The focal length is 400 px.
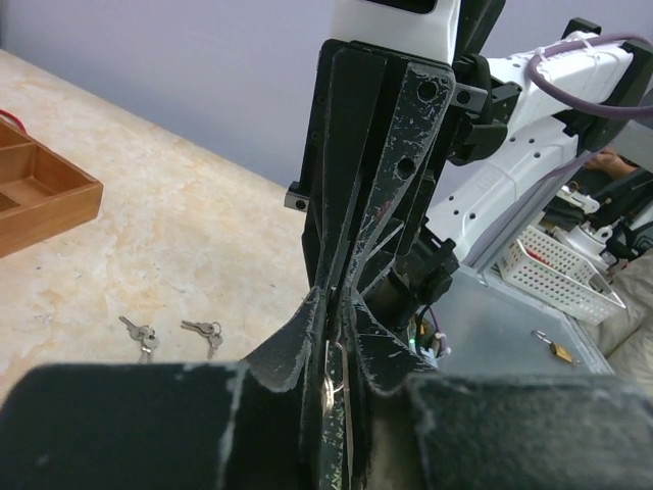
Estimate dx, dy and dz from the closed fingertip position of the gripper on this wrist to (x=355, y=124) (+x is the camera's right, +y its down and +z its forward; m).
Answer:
(0.009, -0.069, 0.014)

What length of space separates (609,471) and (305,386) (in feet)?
0.14

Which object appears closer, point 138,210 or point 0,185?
point 0,185

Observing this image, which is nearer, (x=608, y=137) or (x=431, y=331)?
(x=608, y=137)

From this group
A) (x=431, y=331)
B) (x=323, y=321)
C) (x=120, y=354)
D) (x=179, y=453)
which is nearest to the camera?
(x=179, y=453)

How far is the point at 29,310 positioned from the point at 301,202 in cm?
27.7

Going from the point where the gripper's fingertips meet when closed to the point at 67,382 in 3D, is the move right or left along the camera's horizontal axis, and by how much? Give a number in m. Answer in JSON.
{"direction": "left", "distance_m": 0.023}

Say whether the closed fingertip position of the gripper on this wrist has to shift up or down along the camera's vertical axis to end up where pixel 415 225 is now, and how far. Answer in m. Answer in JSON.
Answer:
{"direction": "up", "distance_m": 0.030}

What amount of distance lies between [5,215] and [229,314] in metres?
0.22

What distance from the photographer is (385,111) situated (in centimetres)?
16.5

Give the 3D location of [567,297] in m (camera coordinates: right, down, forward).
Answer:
(0.534, 0.117, 0.894)

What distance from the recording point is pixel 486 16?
244 mm

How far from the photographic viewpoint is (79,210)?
1.383 ft

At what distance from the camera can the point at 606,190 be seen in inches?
50.24

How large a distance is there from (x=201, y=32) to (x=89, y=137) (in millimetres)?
257

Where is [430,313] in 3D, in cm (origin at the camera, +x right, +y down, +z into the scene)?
(15.8, 11.0, 64.1)

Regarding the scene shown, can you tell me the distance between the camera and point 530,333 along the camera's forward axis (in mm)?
762

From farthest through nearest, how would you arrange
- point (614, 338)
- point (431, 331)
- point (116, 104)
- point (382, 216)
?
point (614, 338)
point (116, 104)
point (431, 331)
point (382, 216)

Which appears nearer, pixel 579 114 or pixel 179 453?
pixel 179 453

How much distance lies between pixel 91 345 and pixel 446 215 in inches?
15.49

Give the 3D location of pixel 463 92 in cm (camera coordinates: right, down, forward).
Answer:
(6.1, -7.1, 18.3)

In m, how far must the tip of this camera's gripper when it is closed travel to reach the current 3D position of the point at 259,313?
0.33

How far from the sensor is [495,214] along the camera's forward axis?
1.577 feet

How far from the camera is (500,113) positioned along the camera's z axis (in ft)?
1.00

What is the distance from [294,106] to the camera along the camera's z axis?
710 mm

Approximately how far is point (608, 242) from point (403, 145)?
153.9cm

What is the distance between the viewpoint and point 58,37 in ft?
2.25
